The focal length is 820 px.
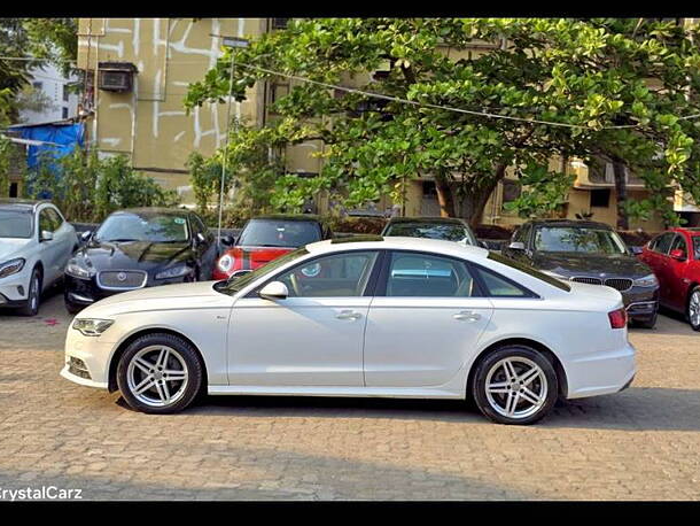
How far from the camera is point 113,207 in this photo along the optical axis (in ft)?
63.8

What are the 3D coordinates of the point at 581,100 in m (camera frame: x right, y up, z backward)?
(4.50, 3.16, -15.91)

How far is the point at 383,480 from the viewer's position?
5.35 metres

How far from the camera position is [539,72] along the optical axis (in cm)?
1761

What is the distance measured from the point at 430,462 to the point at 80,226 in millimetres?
14282

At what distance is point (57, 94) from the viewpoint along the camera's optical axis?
61323 millimetres

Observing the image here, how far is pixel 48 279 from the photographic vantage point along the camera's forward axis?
12495 millimetres

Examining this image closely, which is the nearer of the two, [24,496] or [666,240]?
[24,496]

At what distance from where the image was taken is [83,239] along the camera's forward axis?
12.6 meters

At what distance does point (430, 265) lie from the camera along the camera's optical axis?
6939 mm

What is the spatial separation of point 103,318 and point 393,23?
39.1 ft

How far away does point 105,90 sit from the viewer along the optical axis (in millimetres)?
26840

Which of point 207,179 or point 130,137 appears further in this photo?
point 130,137

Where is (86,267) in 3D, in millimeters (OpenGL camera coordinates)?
(-3634, -55, -11269)

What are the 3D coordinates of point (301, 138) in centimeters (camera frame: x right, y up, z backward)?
(-116, 295, -1936)

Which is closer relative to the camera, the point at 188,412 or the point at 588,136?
the point at 188,412

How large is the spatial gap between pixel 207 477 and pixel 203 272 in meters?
7.34

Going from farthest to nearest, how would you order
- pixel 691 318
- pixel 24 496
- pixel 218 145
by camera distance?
pixel 218 145 → pixel 691 318 → pixel 24 496

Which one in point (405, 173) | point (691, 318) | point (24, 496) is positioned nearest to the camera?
point (24, 496)

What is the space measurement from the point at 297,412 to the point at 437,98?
10908mm

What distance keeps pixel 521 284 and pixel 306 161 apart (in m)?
21.5

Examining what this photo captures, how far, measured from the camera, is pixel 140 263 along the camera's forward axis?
11.2 metres

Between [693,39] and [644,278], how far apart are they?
28.2 ft
